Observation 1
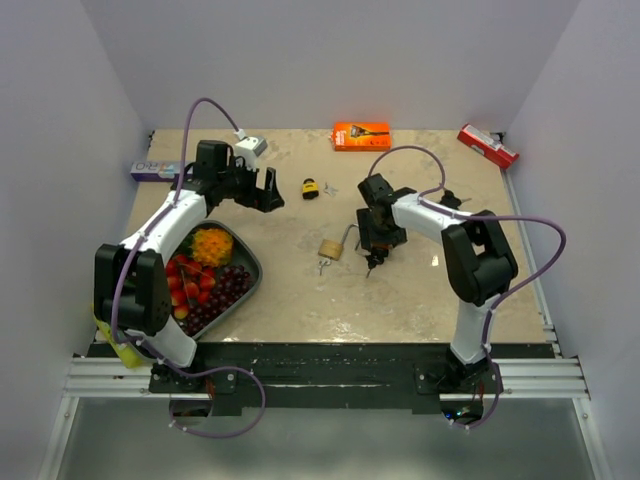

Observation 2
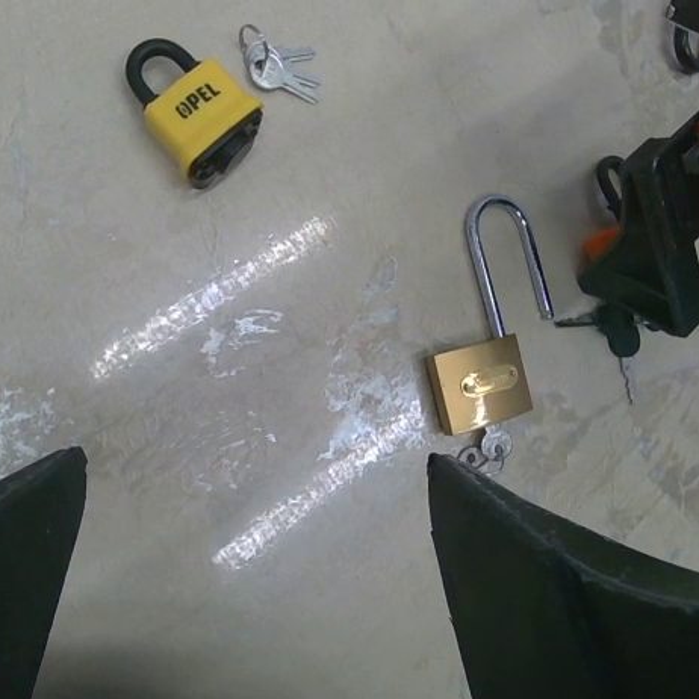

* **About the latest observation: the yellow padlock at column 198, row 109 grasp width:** 0.05 meters
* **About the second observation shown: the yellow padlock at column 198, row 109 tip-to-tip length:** 0.07 meters
